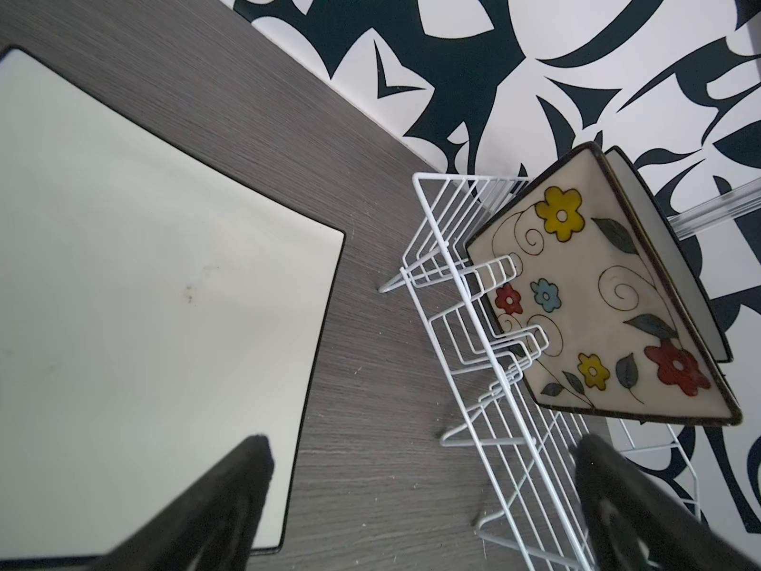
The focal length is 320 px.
Is the cream flowered plate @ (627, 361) located at the right of the gripper, in this picture? (yes/no)
yes

Question for the scene: gripper goes 3 in ahead in its facing direction — is the cream flowered plate still beyond it? (yes/no)
yes

